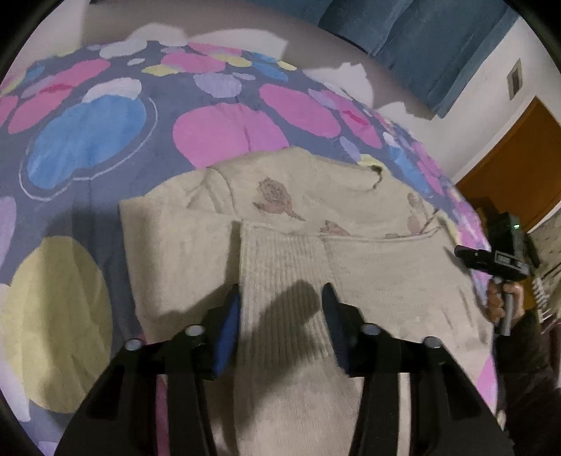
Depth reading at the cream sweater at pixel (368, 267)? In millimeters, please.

The camera is 174 millimetres from the cream sweater at pixel (368, 267).

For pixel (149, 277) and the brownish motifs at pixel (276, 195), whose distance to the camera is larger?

Looks like the brownish motifs at pixel (276, 195).

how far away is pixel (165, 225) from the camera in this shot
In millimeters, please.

It's about 111 millimetres away.

